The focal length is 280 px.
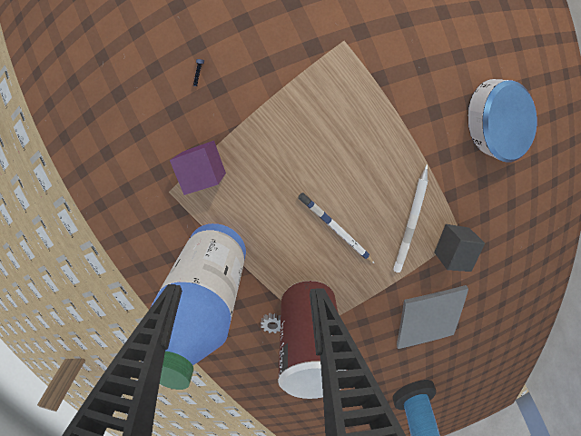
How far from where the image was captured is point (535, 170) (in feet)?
0.878

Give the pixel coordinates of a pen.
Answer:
(412, 221)

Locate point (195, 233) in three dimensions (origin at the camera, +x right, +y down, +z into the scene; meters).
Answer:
(-0.098, 0.017, 0.279)

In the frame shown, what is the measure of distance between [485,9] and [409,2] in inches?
3.76

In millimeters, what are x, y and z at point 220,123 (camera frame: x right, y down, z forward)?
(-65, -89, 249)

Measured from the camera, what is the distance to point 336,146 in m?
0.258

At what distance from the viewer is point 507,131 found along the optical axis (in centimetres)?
21.6

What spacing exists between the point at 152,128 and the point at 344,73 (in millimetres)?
192

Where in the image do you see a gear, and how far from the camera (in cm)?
[270, 319], 34.5 cm

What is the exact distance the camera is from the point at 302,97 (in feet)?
0.780

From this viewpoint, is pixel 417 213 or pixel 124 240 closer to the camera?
pixel 417 213

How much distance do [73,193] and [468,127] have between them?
459mm

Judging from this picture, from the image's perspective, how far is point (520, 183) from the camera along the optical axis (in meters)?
0.276

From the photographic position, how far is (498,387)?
0.515 m

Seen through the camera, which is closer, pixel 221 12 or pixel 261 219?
pixel 221 12

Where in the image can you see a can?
(300,342)

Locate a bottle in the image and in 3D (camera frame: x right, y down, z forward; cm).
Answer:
(201, 300), at (-6.3, 6.0, 19.1)

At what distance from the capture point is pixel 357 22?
20.8 cm

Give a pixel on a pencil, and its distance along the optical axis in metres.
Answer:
(334, 226), 0.286 metres

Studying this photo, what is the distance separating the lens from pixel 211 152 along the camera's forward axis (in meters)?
0.239

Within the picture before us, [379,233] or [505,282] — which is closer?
[379,233]

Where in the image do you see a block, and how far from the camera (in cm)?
(458,248), 26.5 cm

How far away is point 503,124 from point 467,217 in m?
0.121
